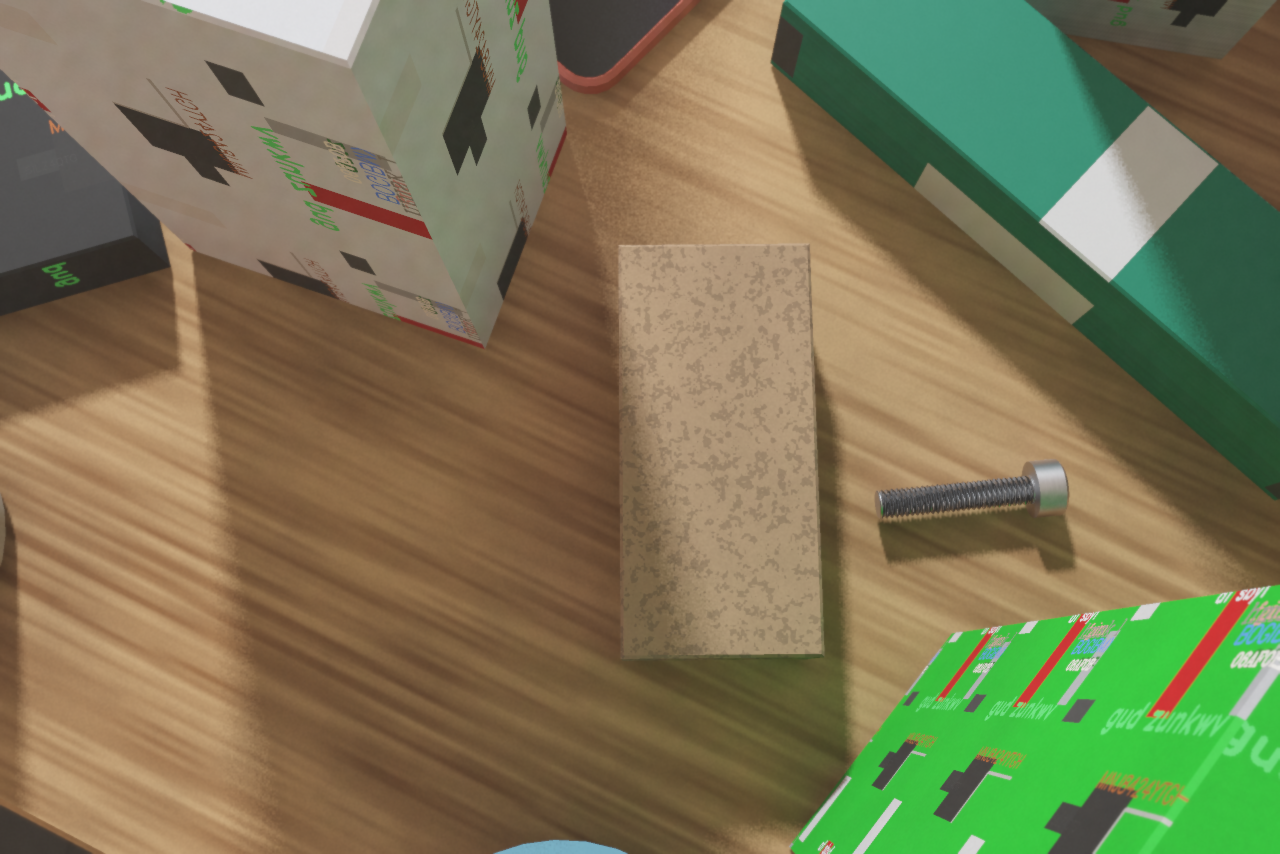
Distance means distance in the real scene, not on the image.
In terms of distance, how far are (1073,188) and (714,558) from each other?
133mm

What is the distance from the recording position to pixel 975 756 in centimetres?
23.6

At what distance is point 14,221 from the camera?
1.110ft

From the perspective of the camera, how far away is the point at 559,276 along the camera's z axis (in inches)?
14.25

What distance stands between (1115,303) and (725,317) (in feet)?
0.334

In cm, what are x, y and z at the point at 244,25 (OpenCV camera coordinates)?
(-6.0, -6.1, 19.3)

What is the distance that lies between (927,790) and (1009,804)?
5.1 cm

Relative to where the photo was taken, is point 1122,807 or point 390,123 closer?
point 1122,807

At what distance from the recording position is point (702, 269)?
1.069 feet

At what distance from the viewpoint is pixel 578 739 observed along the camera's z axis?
337 mm

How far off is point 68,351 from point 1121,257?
0.285 m

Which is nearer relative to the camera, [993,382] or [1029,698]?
[1029,698]

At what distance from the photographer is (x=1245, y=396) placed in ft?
1.046

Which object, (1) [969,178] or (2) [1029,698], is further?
(1) [969,178]

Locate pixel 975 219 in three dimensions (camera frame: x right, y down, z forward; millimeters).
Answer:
(93, -57, 353)

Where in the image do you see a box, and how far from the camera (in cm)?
(718, 454), 31.7 cm

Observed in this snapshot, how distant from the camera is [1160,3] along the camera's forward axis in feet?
1.154

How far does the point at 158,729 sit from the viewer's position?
1.109 ft
